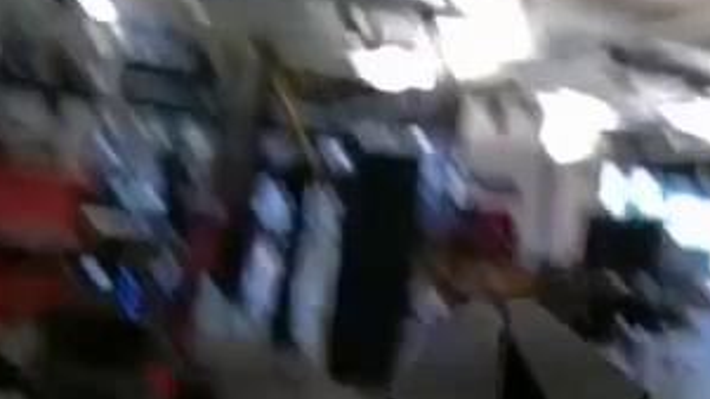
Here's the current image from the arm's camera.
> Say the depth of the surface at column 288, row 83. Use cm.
526.7 centimeters
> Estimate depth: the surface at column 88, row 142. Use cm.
482.2 centimeters
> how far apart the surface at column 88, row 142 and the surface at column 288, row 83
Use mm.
1336 millimeters
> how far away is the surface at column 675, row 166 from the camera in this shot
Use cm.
536.5 centimeters
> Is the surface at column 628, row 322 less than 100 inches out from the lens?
no
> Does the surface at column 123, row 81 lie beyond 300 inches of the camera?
no
